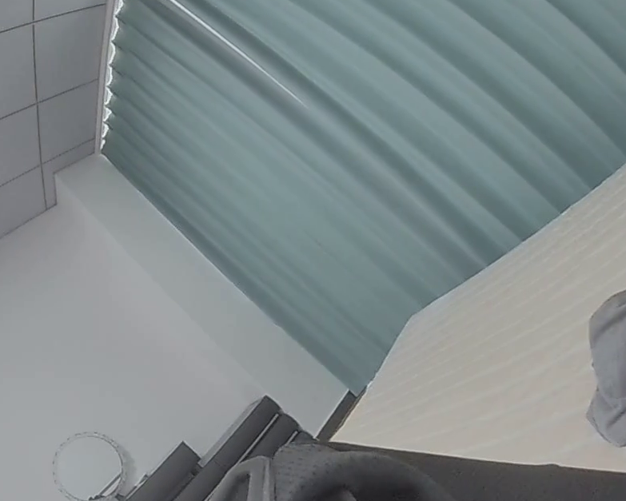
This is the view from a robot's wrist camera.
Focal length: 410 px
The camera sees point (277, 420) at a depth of 2.80 m.
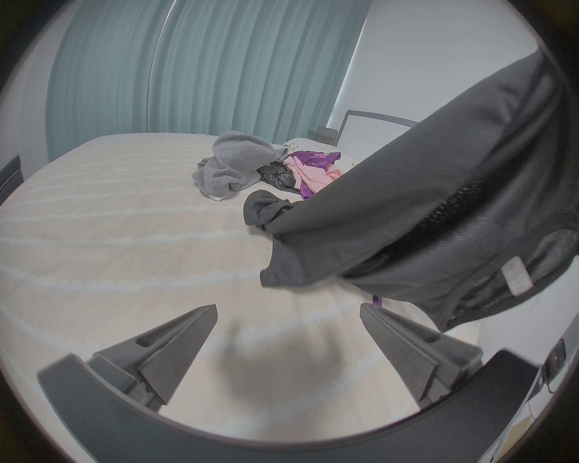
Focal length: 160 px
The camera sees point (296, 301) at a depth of 0.18 m.
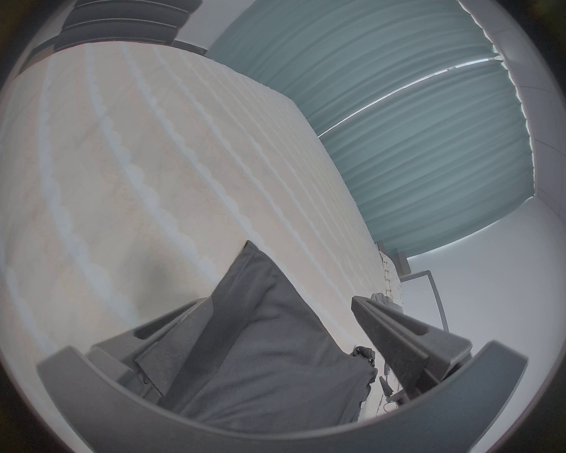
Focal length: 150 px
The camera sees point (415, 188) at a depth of 1.14 m.
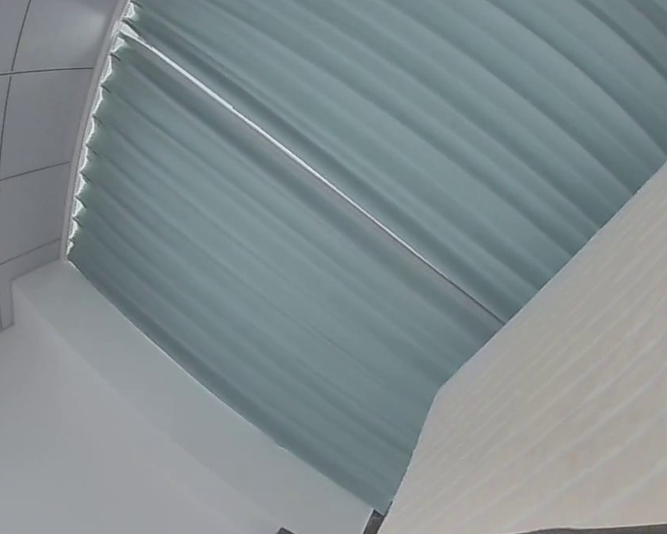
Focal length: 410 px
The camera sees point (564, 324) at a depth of 0.87 m.
